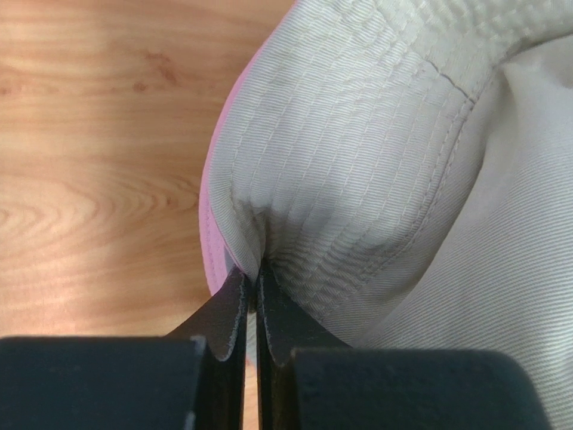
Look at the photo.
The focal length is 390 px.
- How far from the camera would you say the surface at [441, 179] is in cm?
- 18.4 cm
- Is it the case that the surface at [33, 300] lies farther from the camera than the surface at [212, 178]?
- yes
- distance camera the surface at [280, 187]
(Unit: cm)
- 15.5 cm
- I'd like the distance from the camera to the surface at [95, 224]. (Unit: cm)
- 23.2 cm
